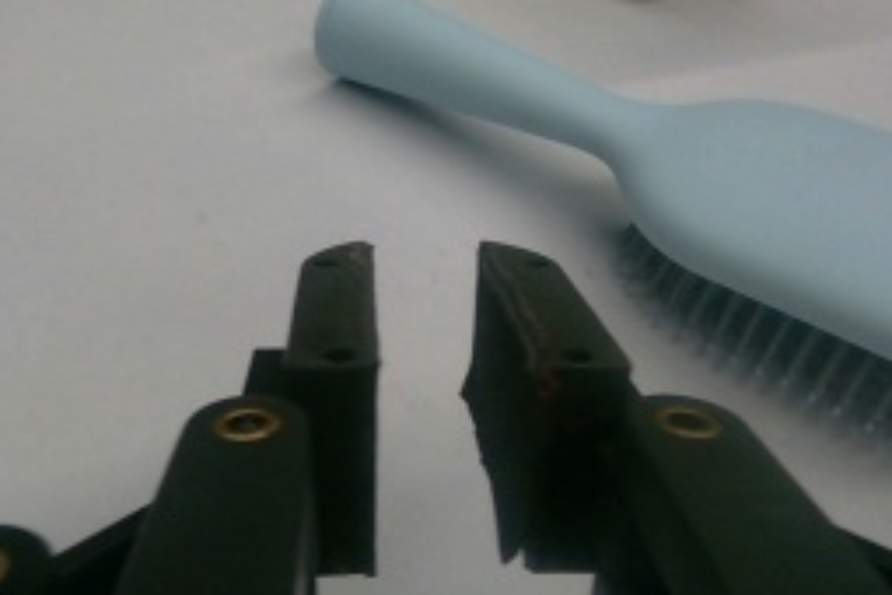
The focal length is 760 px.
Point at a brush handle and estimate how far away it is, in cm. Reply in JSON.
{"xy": [393, 47], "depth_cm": 22.5}
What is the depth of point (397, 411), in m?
0.171
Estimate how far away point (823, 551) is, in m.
0.061
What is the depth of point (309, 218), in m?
0.210
